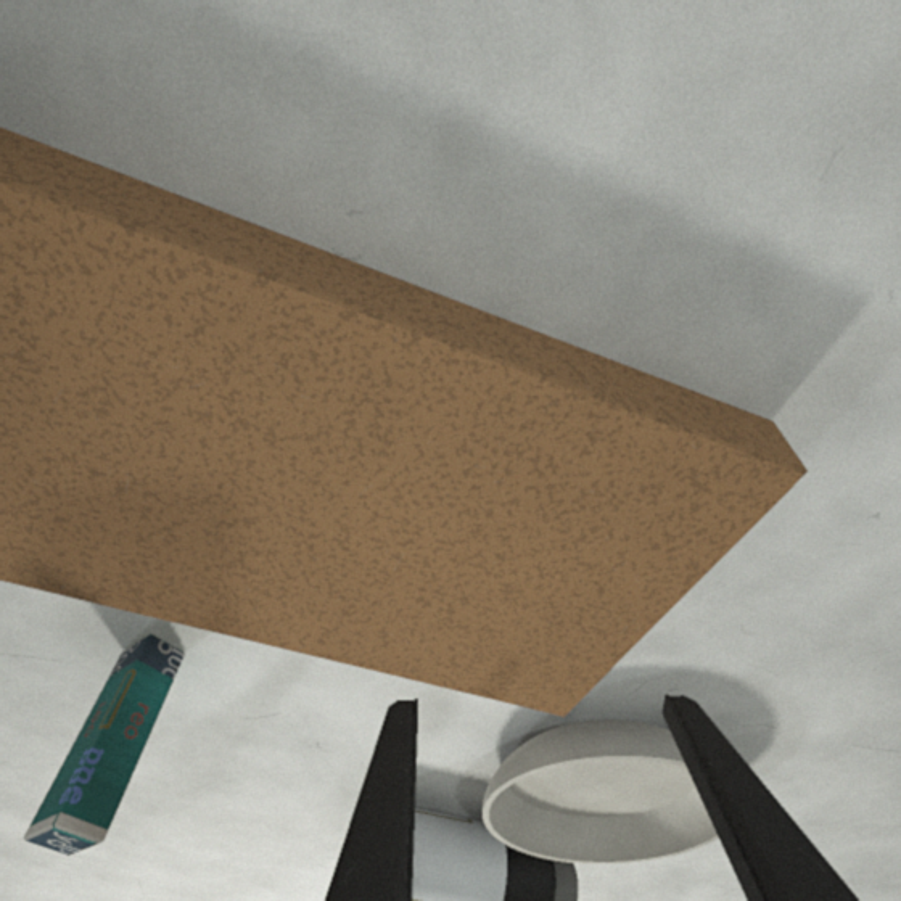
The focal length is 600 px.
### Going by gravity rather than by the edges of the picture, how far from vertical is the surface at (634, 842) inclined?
22 deg

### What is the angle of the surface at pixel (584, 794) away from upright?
90 deg

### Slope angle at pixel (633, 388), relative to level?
90 deg

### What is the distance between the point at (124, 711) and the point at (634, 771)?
8.6 in

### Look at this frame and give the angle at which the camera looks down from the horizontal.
52 deg

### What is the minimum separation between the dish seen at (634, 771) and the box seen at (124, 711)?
5.5 in

